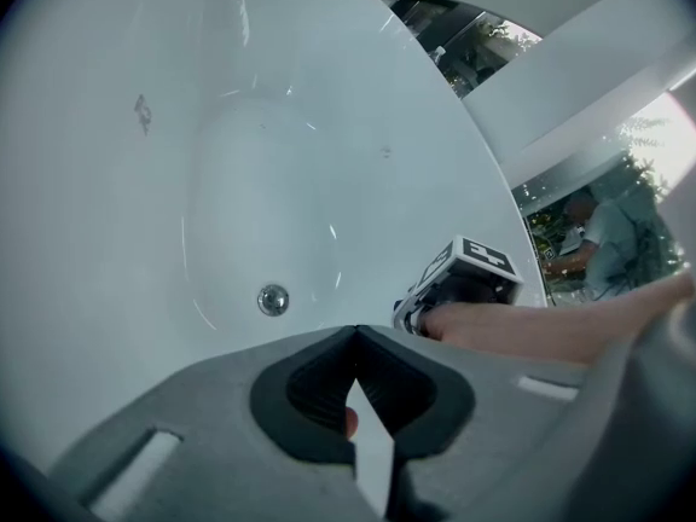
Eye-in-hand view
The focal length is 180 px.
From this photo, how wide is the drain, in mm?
About 67 mm.

